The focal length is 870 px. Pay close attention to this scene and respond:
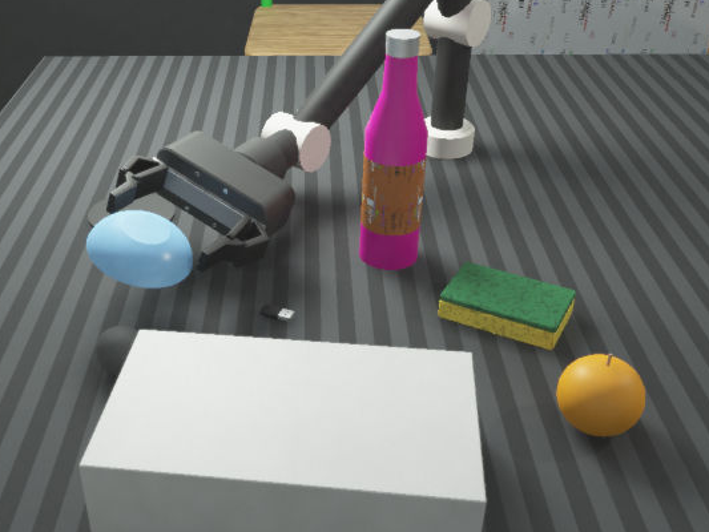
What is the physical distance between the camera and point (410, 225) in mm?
867

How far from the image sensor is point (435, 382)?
0.628m

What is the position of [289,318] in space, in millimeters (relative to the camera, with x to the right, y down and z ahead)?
(-60, 48, 797)

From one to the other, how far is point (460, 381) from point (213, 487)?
7.72 inches

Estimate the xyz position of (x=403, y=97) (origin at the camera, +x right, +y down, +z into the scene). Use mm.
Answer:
(44, -154, 806)

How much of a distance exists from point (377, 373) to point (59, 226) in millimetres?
476

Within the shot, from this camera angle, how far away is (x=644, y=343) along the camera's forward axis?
79.7 cm

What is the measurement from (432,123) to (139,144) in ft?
1.262

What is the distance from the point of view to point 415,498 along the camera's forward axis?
0.535 metres

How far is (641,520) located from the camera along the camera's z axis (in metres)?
0.619

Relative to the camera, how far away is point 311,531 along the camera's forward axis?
55.7 centimetres

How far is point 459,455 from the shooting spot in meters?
0.566

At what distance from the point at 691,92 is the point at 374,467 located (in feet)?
3.279

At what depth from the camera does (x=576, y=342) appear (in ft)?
2.605

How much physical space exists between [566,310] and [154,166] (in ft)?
1.335

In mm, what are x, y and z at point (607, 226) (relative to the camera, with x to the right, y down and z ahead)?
(274, -42, 979)

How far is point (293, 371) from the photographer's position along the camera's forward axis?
2.069 feet

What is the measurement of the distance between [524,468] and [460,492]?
0.133m
